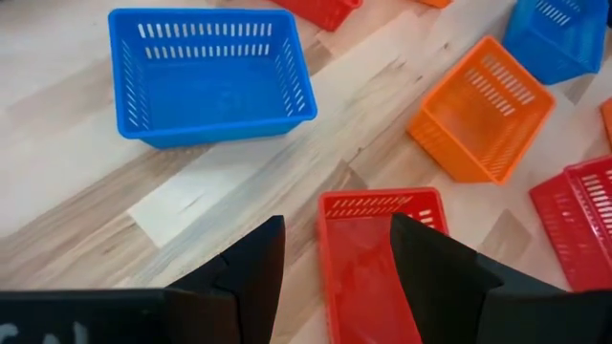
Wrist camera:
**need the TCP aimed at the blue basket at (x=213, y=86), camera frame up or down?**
Up.

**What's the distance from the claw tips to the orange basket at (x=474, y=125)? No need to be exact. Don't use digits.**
Thirty-six centimetres.

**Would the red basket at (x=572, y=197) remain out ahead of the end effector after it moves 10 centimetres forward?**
Yep.

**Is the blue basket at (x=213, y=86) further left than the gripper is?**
Yep.

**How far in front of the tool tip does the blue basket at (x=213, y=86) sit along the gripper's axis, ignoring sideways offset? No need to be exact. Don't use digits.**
Twenty-three centimetres.

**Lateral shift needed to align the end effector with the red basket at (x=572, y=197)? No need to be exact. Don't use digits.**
Right twenty-eight centimetres.

